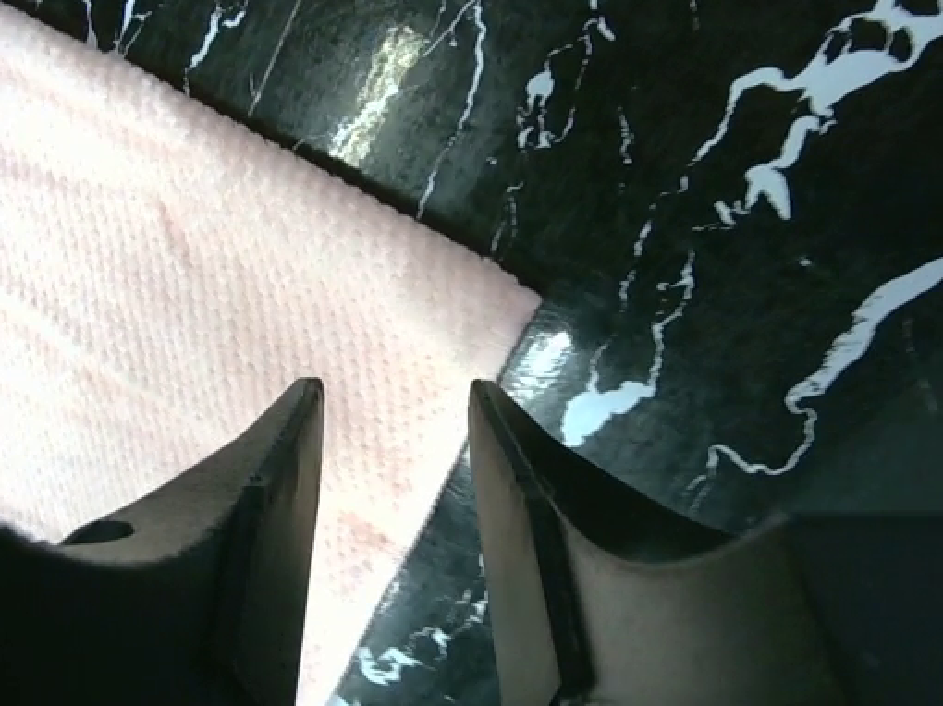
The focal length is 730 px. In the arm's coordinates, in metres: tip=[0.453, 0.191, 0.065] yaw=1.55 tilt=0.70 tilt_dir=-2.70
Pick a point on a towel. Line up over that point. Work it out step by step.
Towel: pixel (89, 272)
Going straight down, the gripper lands at: (464, 326)
Offset right in the image: about -0.129 m
Offset up in the image: about 0.006 m
Image right, in the arm's axes = (cos(yaw), sin(yaw)) = (cos(1.55), sin(1.55)) = (0.021, 1.000)
Image up, in the arm's axes = (-sin(yaw), cos(yaw)) = (-1.000, 0.021)
Move = offset right * image right + offset up * image up = -0.129 * (0.021, 1.000) + 0.006 * (-1.000, 0.021) = (-0.009, -0.129) m
Target = tip + move = (0.453, 0.191) + (-0.009, -0.129) = (0.444, 0.062) m
Distance to move = sqrt((-0.009)^2 + (-0.129)^2) = 0.129 m
Lined up before moving (within 0.02 m)? 0.129 >= 0.02, so no
